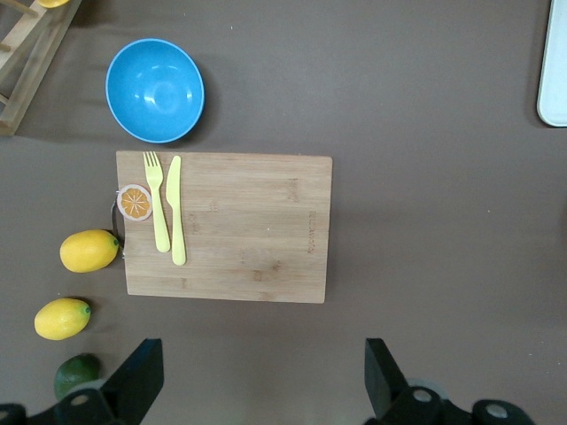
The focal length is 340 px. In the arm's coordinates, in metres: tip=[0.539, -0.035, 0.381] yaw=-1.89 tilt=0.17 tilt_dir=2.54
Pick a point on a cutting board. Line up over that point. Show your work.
Cutting board: at (254, 212)
Where the gripper would land: (290, 195)
Gap right in the image ≈ -0.058 m
Gap up in the image ≈ -0.026 m
Image right, in the arm's axes = (cos(yaw), sin(yaw)) = (cos(-1.89), sin(-1.89)) = (-0.314, -0.949)
Image up, in the arm's axes = (-sin(yaw), cos(yaw)) = (0.949, -0.314)
Move = gap right * image right + gap up * image up = -0.058 * (-0.314, -0.949) + (-0.026) * (0.949, -0.314) = (-0.006, 0.063) m
Goal = tip + move = (0.539, -0.035) + (-0.006, 0.063) = (0.533, 0.028) m
Length of the move = sqrt((-0.006)^2 + 0.063^2) = 0.063 m
Already lined up (within 0.02 m)? 0.063 >= 0.02, so no
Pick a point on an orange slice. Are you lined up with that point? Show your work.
Orange slice: at (135, 198)
Where the gripper would land: (290, 195)
Gap right in the image ≈ -0.245 m
Gap up in the image ≈ -0.001 m
Image right, in the arm's axes = (cos(yaw), sin(yaw)) = (cos(-1.89), sin(-1.89)) = (-0.314, -0.949)
Image up, in the arm's axes = (-sin(yaw), cos(yaw)) = (0.949, -0.314)
Move = gap right * image right + gap up * image up = -0.245 * (-0.314, -0.949) + (-0.001) * (0.949, -0.314) = (0.076, 0.233) m
Goal = tip + move = (0.539, -0.035) + (0.076, 0.233) = (0.615, 0.198) m
Length of the move = sqrt(0.076^2 + 0.233^2) = 0.245 m
Lined up (within 0.02 m)? 0.245 >= 0.02, so no
